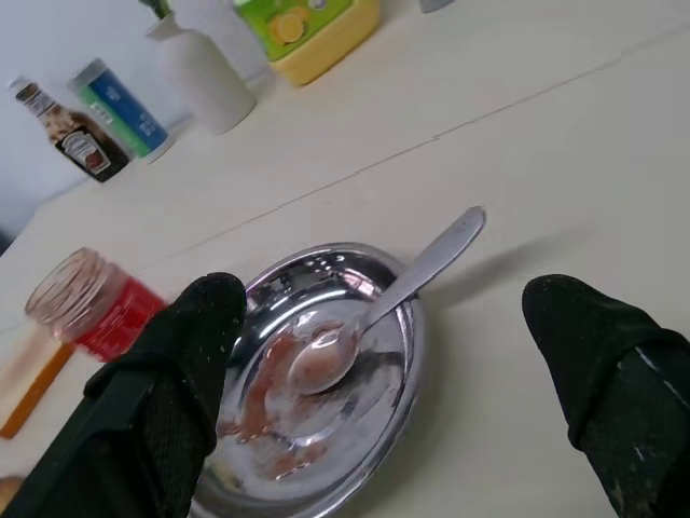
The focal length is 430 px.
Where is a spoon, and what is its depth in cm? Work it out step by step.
Pixel: (376, 309)
Opposite edges: (296, 390), (478, 207)
Size in the image = √((478 - 296)² + (390 - 207)²) = 258 px
Real size ≈ 12.4 cm
Distance = focal length · real size / size in the image = 430 · 12.4 / 258 = 20.7 cm
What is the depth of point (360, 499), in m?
0.163
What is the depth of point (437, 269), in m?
0.177
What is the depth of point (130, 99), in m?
0.603
